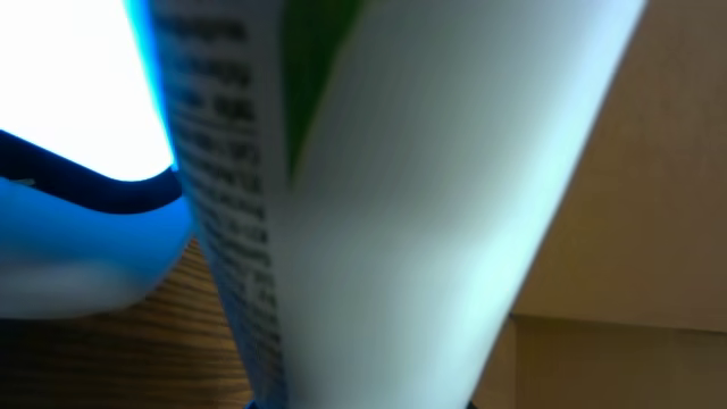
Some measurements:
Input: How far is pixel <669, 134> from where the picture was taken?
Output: Approximately 222 millimeters
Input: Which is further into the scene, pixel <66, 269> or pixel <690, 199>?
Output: Pixel <690, 199>
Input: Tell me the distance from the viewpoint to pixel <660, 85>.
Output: Approximately 195 millimeters
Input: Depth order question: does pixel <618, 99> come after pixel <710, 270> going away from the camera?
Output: No
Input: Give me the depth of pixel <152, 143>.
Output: Approximately 73 millimeters
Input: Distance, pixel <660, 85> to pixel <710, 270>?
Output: Approximately 303 millimeters
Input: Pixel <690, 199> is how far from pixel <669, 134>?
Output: Approximately 90 millimeters
